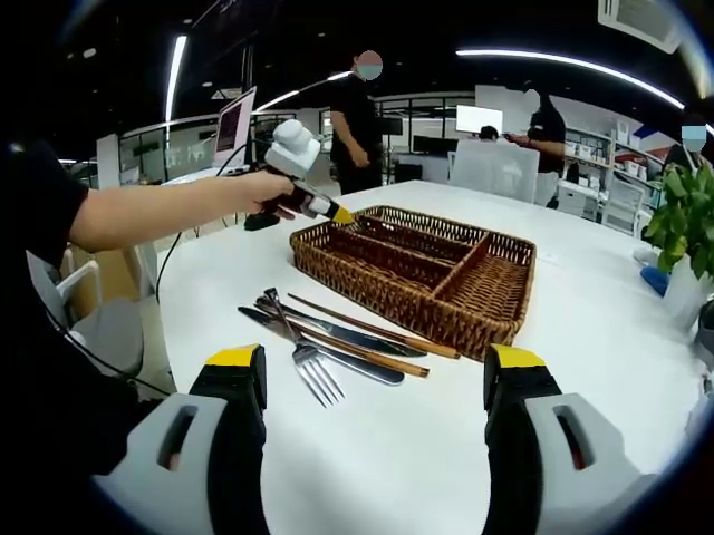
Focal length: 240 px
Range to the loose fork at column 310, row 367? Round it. 20 centimeters
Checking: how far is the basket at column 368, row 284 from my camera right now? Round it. 27 centimeters
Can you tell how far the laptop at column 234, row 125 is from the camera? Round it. 60 centimeters
